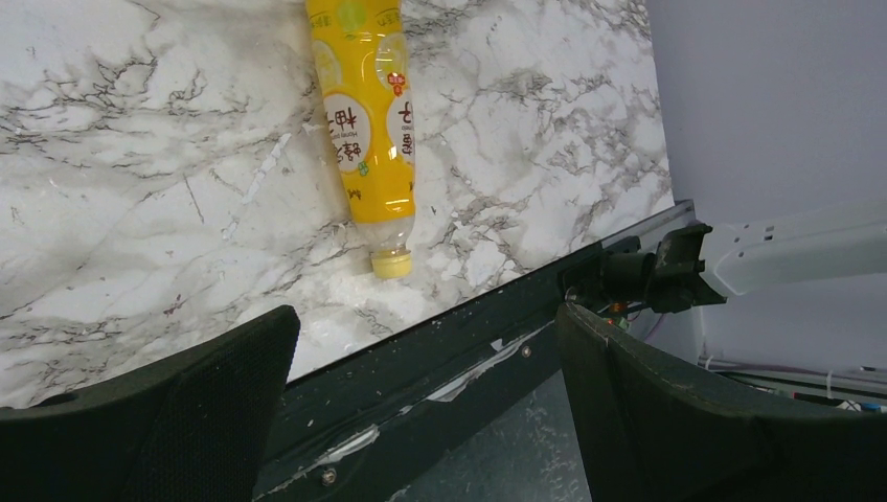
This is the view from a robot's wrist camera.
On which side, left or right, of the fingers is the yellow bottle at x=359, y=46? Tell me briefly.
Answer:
Left, that's it.
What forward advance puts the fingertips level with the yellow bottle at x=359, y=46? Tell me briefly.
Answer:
Estimated 21.5 centimeters.
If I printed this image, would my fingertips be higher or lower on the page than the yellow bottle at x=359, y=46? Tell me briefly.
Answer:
In the image, the fingertips appear lower than the yellow bottle at x=359, y=46.
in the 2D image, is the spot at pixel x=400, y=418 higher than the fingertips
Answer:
No.
